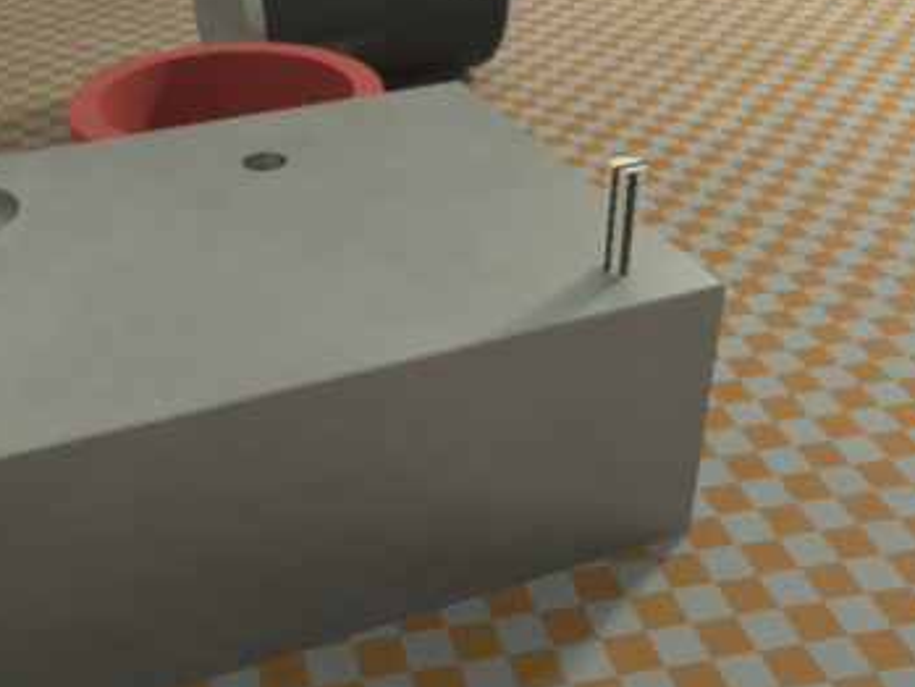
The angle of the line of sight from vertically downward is 57°.
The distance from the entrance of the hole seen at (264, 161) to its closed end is 0.004 m.
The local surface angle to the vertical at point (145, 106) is 0°.
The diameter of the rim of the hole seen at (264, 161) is 0.011 m.
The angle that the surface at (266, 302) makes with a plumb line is 90°.
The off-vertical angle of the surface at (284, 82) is 0°.
